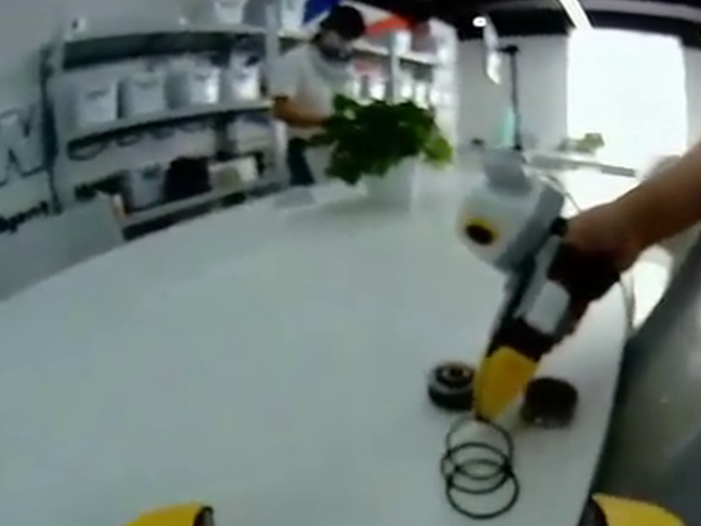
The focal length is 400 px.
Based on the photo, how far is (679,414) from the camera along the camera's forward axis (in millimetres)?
200

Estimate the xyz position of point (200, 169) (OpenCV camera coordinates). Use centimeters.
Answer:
(-92.3, -59.6, 230.2)

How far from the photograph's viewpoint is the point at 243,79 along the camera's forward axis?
231.5cm

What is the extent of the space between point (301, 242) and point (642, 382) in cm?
62.3

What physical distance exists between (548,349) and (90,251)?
1.335m

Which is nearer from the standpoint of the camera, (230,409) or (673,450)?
(673,450)

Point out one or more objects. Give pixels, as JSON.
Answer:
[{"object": "rings", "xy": [481, 472]}]

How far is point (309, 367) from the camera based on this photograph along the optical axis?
34.7cm

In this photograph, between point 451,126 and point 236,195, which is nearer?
point 236,195

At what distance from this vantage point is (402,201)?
3.314ft

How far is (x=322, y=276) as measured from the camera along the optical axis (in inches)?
22.56

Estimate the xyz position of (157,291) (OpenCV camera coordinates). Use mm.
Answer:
(-317, 36, 600)

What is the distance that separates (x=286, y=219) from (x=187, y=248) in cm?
26.3

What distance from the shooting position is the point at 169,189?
2290 mm

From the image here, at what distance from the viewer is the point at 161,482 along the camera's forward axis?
8.79 inches

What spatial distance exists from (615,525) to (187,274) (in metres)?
0.699

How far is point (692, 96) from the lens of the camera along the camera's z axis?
305.3 centimetres

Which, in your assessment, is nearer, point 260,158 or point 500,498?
point 500,498
